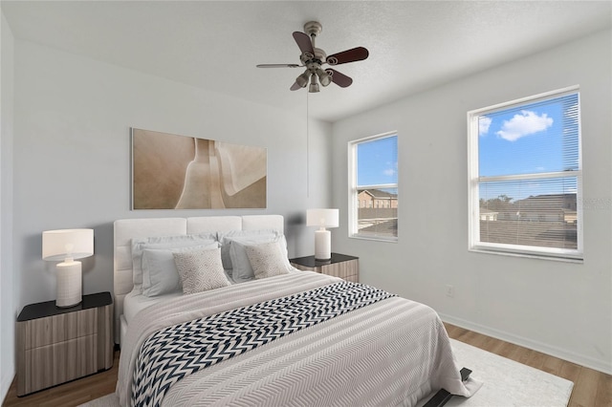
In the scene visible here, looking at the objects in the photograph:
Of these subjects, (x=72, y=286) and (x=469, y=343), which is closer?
(x=72, y=286)

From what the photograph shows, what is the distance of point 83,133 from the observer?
2.59 meters

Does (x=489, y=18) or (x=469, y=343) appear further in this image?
(x=469, y=343)

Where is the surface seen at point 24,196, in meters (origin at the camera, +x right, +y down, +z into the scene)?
(-2.34, -0.06, 2.32)

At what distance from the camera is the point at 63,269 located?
2.22 meters

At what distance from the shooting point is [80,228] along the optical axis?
255cm

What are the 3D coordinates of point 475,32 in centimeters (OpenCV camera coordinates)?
(136, -138, 224)

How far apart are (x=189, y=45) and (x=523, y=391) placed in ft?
12.4

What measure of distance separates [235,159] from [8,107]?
1977 millimetres

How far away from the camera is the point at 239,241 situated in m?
3.00

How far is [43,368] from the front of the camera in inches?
80.7

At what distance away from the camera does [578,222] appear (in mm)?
2451

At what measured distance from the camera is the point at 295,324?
1.70m

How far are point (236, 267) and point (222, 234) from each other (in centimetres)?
46

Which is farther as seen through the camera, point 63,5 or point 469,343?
point 469,343

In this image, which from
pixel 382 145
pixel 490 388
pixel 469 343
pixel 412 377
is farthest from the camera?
pixel 382 145

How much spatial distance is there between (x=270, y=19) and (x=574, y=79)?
2.63 meters

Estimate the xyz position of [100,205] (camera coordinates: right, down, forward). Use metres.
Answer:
(-1.96, 0.02, 2.67)

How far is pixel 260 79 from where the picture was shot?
10.1 ft

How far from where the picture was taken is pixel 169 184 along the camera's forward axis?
304 centimetres

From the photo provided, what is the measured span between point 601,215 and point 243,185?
3503 mm

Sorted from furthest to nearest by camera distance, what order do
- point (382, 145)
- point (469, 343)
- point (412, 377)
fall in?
point (382, 145), point (469, 343), point (412, 377)

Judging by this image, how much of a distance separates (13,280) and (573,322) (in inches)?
185
